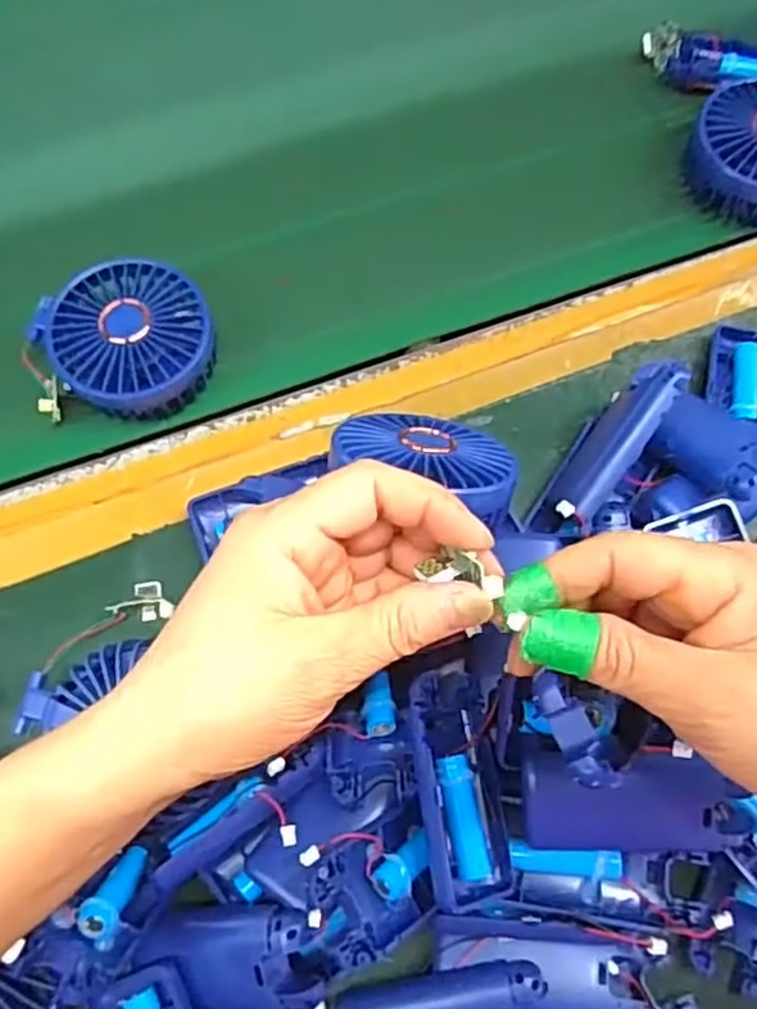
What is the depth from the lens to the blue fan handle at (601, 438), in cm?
39.2
